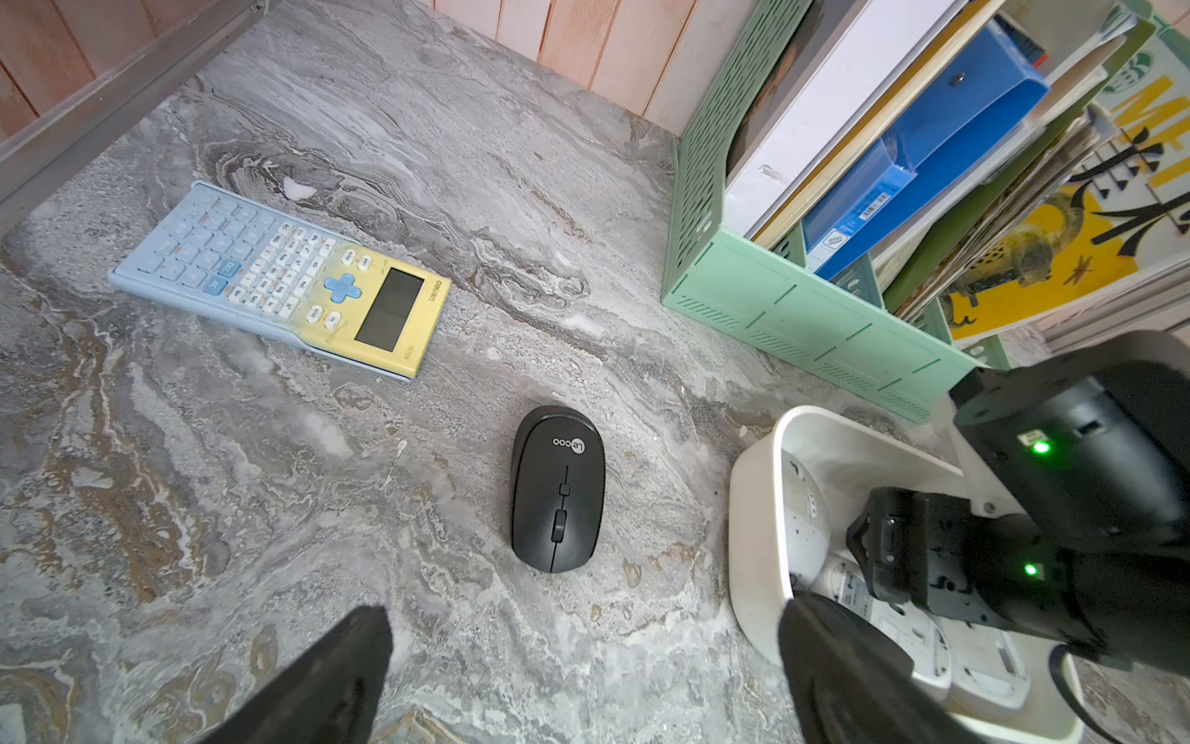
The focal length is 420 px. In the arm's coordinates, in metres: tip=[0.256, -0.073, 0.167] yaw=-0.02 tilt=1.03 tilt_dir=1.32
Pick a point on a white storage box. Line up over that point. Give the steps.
White storage box: pixel (853, 458)
Spot straight below the gripper: (480, 628)
Offset right in the picture ≈ 0.275 m
Offset up in the picture ≈ 0.111 m
Picture right, in the arm's axes = (cos(yaw), sin(yaw)) = (cos(-0.02), sin(-0.02)) = (1.000, -0.020)
Picture up, in the arm's axes = (-sin(yaw), cos(yaw)) = (0.020, 1.000)
Move = offset right × picture right + offset up × picture up = 0.275 × (1.000, -0.020) + 0.111 × (0.020, 1.000) = (0.277, 0.105) m
Target = tip + move = (0.256, -0.073) + (0.277, 0.105) = (0.533, 0.032) m
Distance to move = √(0.277² + 0.105²) = 0.296 m
Lined up already (within 0.02 m)? 0.296 ≥ 0.02, so no
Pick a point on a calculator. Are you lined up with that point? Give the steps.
Calculator: pixel (233, 261)
Spot straight below the gripper: (480, 628)
Offset right in the picture ≈ -0.167 m
Offset up in the picture ≈ 0.176 m
Picture right, in the arm's axes = (cos(yaw), sin(yaw)) = (cos(-0.02), sin(-0.02)) = (1.000, -0.020)
Picture up, in the arm's axes = (-sin(yaw), cos(yaw)) = (0.020, 1.000)
Move = offset right × picture right + offset up × picture up = -0.167 × (1.000, -0.020) + 0.176 × (0.020, 1.000) = (-0.163, 0.179) m
Target = tip + move = (0.256, -0.073) + (-0.163, 0.179) = (0.093, 0.106) m
Distance to move = √((-0.163)² + 0.179²) = 0.242 m
Lined up (within 0.02 m)? 0.242 ≥ 0.02, so no
